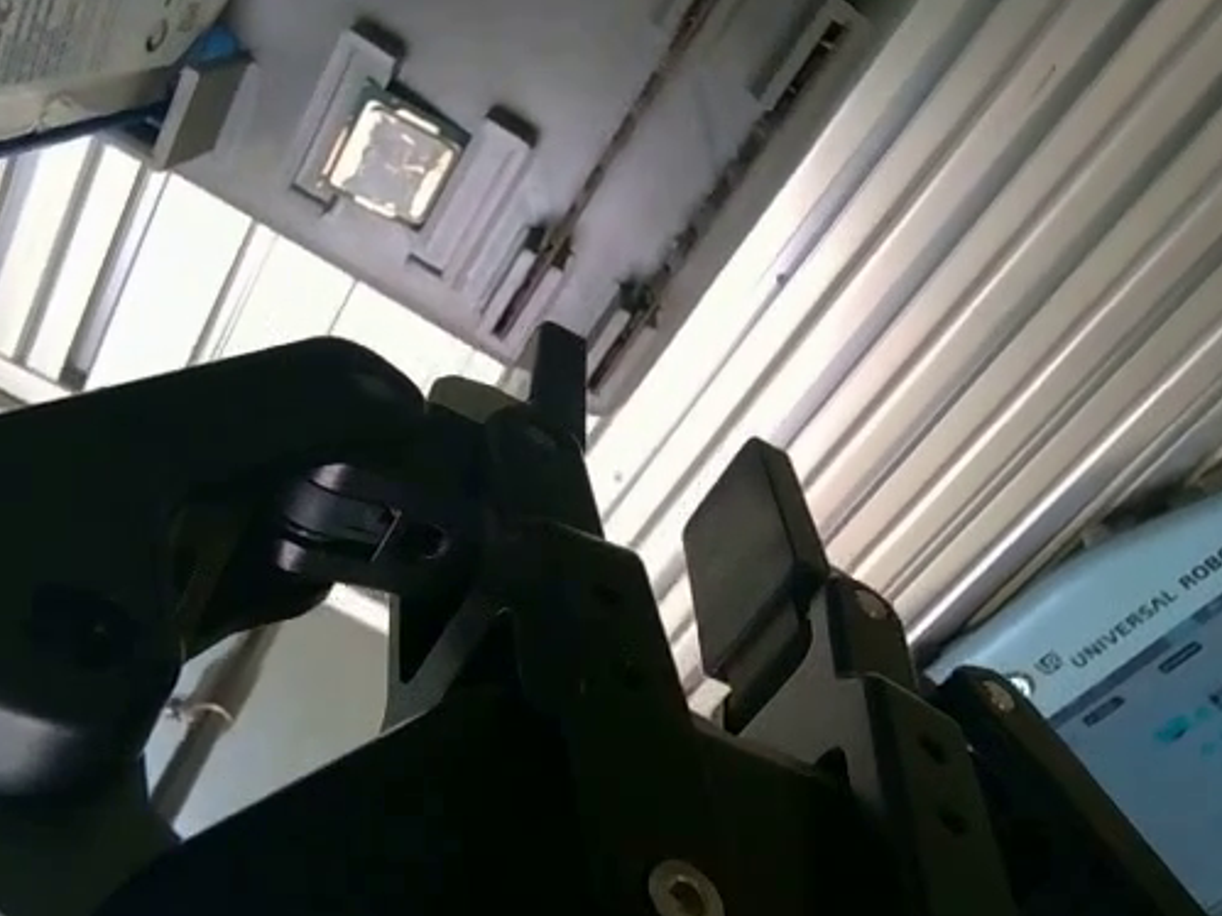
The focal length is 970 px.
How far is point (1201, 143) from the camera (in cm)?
31.0
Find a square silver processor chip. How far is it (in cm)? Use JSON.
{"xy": [393, 157], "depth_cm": 30.4}
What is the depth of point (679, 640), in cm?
41.2
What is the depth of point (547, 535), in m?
0.093
